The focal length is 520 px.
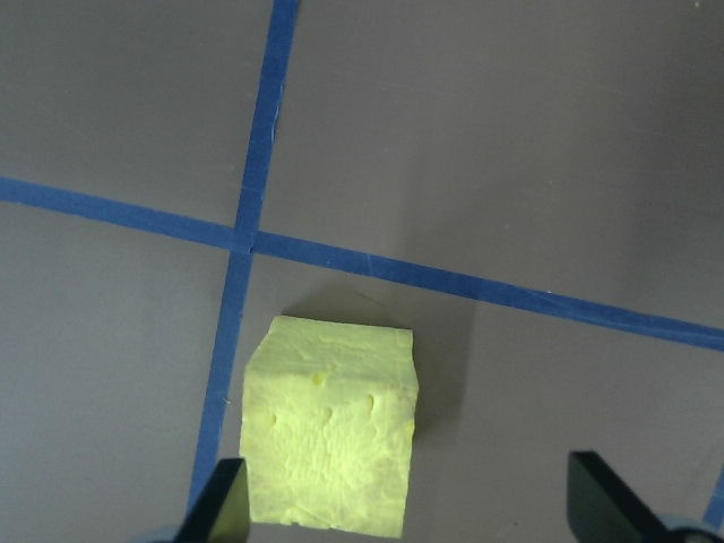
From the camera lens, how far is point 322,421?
18.0 cm

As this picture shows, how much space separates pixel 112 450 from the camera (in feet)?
0.812

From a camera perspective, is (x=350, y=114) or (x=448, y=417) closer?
(x=350, y=114)

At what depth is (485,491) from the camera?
24.8 centimetres

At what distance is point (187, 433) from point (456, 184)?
16.8cm

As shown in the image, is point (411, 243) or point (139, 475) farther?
point (139, 475)

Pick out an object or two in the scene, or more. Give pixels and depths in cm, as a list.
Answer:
- yellow block (330,454): 18.2 cm

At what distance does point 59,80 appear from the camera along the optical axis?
21.6cm

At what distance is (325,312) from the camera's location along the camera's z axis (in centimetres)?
23.2

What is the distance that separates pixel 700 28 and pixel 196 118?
0.681 feet

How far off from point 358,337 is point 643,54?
0.534ft

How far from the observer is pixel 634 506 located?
0.115 m

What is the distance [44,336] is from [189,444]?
0.082 metres

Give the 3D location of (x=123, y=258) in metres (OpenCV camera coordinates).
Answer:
(-0.106, -0.005, 0.229)

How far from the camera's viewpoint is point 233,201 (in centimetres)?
22.4

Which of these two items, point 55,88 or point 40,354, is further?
point 40,354

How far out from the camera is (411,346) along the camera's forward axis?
220mm

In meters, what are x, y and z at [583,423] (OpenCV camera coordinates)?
(0.100, 0.070, 0.240)
